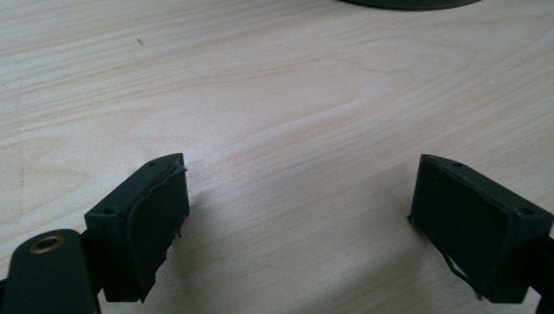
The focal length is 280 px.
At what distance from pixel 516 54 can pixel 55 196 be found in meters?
0.221

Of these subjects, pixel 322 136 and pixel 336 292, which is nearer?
pixel 336 292

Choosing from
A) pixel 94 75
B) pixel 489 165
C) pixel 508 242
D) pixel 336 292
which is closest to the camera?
pixel 508 242

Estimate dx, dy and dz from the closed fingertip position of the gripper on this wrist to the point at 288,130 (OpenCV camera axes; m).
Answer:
(-0.005, -0.019, 0.010)

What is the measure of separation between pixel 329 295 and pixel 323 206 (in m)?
0.031

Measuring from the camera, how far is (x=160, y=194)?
0.071 metres

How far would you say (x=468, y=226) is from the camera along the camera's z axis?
2.65 inches

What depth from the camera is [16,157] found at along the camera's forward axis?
0.117 meters

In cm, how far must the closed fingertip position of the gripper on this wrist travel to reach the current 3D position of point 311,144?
1.5

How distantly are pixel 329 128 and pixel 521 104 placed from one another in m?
0.090

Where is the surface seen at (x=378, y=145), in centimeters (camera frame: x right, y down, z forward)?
(4.3, -0.5, 12.0)

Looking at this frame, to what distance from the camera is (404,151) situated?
0.118 meters

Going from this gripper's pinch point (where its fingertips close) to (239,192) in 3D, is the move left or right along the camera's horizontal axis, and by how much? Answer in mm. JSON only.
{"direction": "left", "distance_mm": 24}

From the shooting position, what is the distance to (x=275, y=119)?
125 millimetres

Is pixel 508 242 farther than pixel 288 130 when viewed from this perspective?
No

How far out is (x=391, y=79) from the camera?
0.136m

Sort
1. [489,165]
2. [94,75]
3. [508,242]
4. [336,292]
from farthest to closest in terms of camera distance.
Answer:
[94,75]
[489,165]
[336,292]
[508,242]

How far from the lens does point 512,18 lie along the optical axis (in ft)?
0.508

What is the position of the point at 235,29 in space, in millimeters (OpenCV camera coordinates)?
(-22, -68, 151)

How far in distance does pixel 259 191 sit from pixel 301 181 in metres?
0.017

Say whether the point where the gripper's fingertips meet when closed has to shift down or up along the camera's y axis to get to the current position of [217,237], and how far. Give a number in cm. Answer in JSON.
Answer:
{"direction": "down", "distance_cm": 2.2}

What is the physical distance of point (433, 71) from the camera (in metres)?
0.138

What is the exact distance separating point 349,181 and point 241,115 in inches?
2.15

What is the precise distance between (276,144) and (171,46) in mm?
79

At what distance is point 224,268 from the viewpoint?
9.8cm

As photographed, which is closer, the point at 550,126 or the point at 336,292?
the point at 336,292

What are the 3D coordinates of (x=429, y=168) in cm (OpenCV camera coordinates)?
(4.3, 0.3, 8.0)
